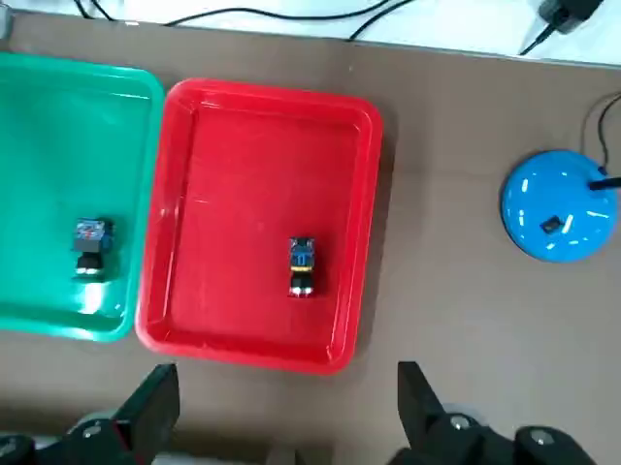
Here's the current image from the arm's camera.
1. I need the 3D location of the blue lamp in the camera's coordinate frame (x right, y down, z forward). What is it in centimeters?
(29.6, -4.2, 44.9)
